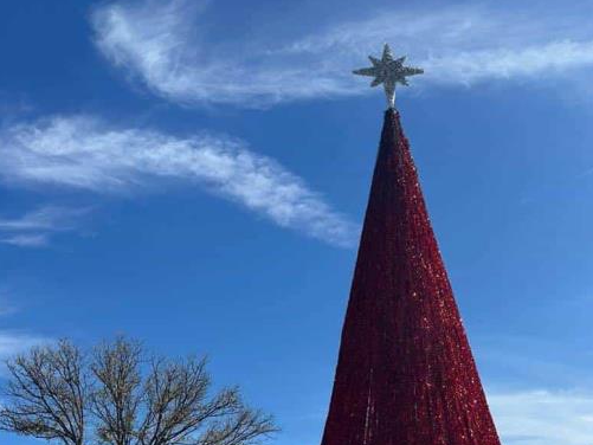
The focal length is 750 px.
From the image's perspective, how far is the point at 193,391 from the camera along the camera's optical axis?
84.2 ft

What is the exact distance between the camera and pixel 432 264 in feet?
47.7

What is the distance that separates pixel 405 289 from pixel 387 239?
1.14m

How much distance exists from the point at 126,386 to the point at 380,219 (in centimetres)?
1336

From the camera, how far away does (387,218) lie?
14.9m

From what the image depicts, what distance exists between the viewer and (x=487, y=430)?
13.2 meters

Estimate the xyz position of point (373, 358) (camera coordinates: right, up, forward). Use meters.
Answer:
(1.39, -2.45, 13.56)

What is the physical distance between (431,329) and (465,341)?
3.23 feet

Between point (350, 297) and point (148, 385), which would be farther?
point (148, 385)

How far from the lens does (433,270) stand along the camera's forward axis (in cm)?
1447

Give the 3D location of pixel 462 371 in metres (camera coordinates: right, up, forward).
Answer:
(3.01, -2.70, 13.53)

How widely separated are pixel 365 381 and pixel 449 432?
172cm

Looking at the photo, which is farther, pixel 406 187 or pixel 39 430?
pixel 39 430

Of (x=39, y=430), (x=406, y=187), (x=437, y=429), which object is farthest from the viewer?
(x=39, y=430)

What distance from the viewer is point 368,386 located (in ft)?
43.7

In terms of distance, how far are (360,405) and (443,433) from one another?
60.4 inches

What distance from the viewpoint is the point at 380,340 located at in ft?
44.8

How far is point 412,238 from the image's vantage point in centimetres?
1459

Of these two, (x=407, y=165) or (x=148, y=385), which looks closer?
(x=407, y=165)

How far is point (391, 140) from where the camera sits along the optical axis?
630 inches

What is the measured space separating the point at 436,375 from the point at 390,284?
6.39 feet

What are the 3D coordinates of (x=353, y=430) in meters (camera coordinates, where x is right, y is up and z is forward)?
(0.99, -3.62, 13.09)

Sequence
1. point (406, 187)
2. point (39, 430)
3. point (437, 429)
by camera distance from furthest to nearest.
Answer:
1. point (39, 430)
2. point (406, 187)
3. point (437, 429)
